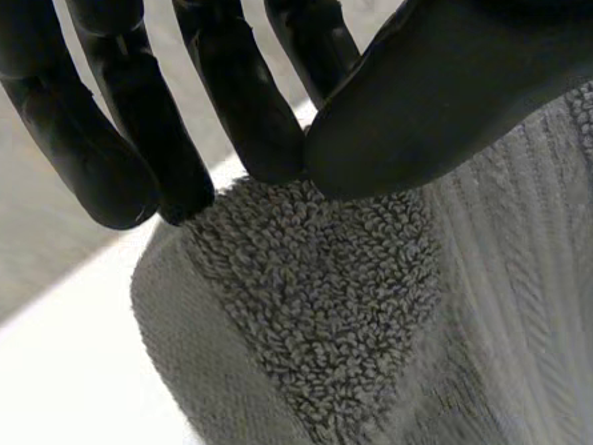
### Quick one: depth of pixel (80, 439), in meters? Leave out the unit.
0.356

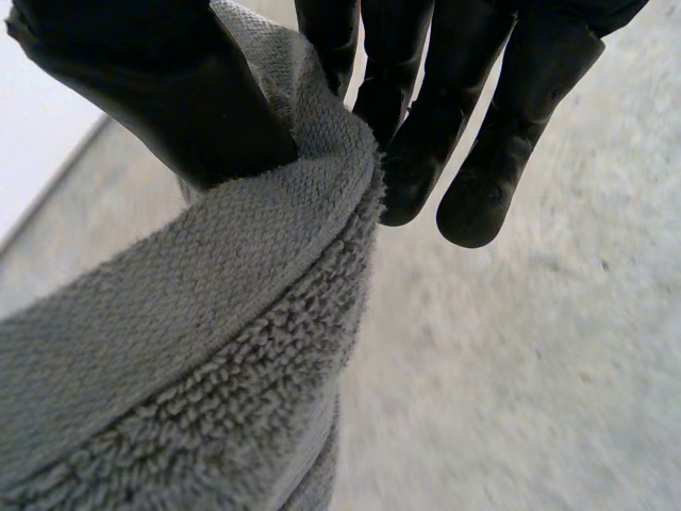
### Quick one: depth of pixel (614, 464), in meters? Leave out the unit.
0.481

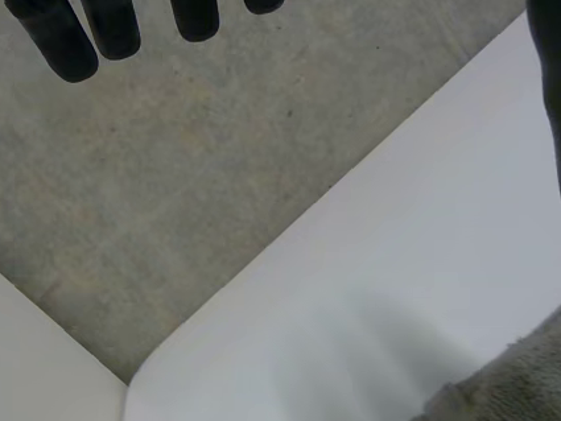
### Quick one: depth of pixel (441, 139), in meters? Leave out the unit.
0.516

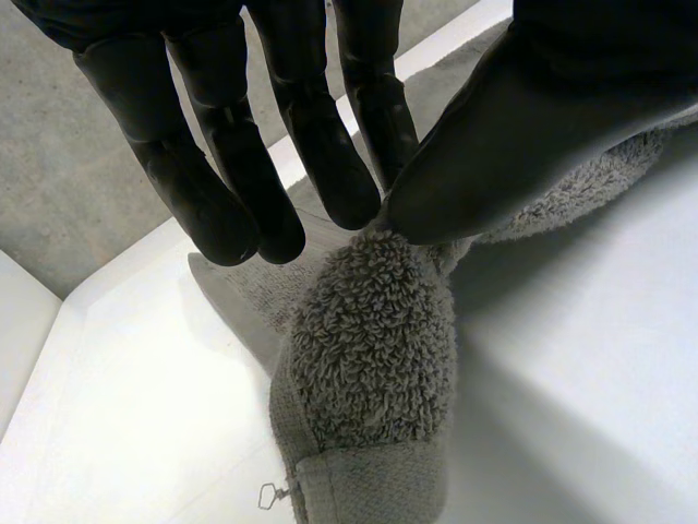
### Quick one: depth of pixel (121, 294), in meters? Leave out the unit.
0.490

